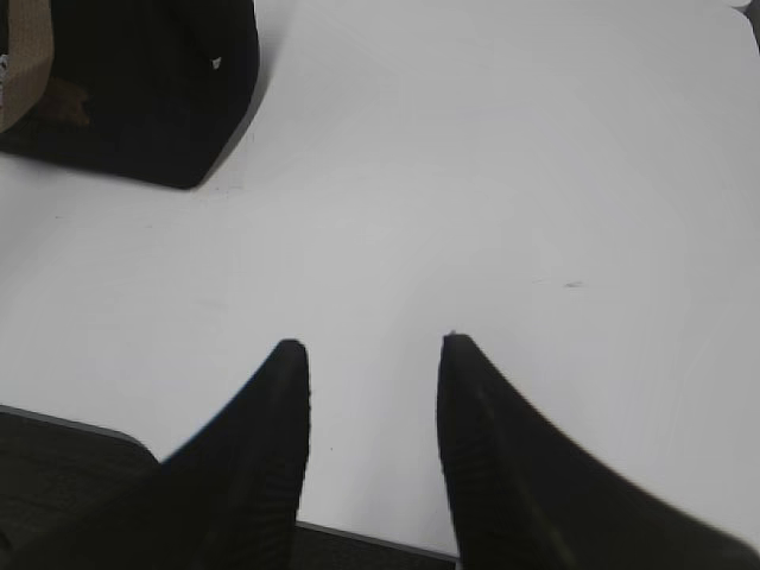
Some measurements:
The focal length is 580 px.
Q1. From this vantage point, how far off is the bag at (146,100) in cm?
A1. 36.6 centimetres

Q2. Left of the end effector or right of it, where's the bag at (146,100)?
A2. Left

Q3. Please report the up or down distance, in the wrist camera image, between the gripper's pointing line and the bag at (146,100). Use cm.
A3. 1.4 centimetres up

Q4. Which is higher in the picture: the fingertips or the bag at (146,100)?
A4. The bag at (146,100)

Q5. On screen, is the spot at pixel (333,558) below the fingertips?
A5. Yes

